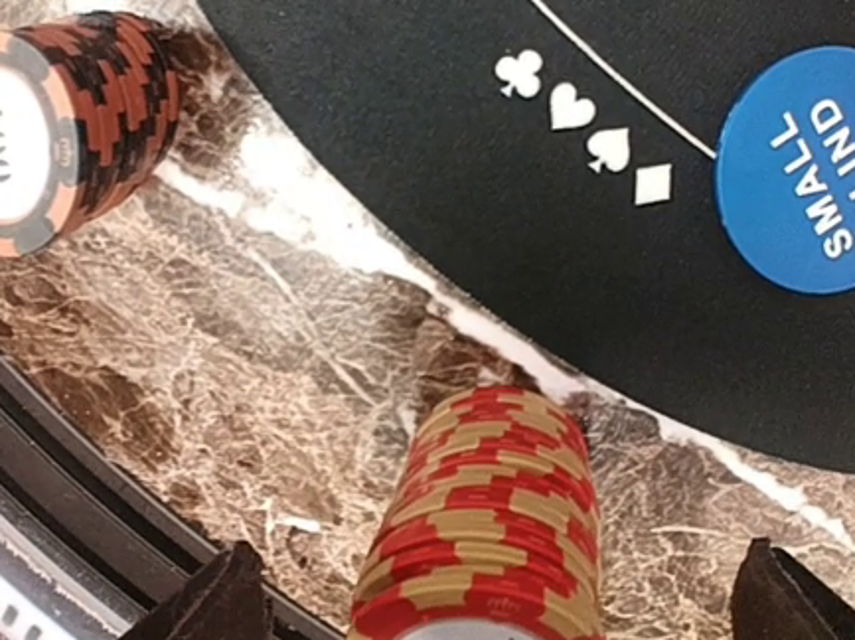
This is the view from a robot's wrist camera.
Which lateral direction increases the gripper's distance from the blue small-blind disc located at (826,170)? Return JSON.
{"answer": "left"}
To put the black rail located at (6,447) where the blue small-blind disc located at (826,170) is, should it go right or left in the photo? Return JSON.
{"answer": "right"}
To get the black rail located at (6,447) onto the blue small-blind disc located at (826,170), is the required image direction down or up? Return JSON.
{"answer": "up"}
